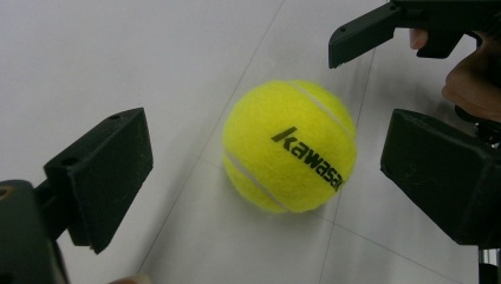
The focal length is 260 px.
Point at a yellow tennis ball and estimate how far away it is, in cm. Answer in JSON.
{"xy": [290, 155], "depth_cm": 10.2}
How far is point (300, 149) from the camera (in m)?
0.10
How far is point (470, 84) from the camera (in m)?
0.17
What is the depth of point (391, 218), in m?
0.17
